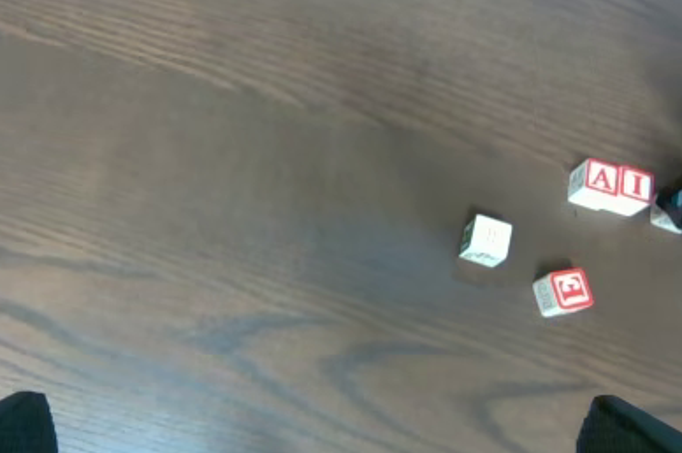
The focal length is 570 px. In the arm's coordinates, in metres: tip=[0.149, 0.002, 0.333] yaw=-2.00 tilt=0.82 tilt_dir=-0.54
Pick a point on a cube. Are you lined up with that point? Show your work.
Cube: at (486, 246)
Where the gripper would land, going straight down: (257, 432)
Error right in the picture ≈ 0.173 m
Error up in the picture ≈ 0.139 m
Picture right, in the arm's axes = (cos(yaw), sin(yaw)) = (cos(-2.00), sin(-2.00)) = (-0.416, -0.909)
Picture up, in the arm's axes = (-sin(yaw), cos(yaw)) = (0.909, -0.416)
Move = error right * picture right + error up * picture up = 0.173 * (-0.416, -0.909) + 0.139 * (0.909, -0.416) = (0.054, -0.215) m
Goal = tip + move = (0.149, 0.002) + (0.054, -0.215) = (0.203, -0.213) m
Length of the move = sqrt(0.054^2 + (-0.215)^2) = 0.222 m
Lined up (within 0.02 m)? 0.222 >= 0.02, so no
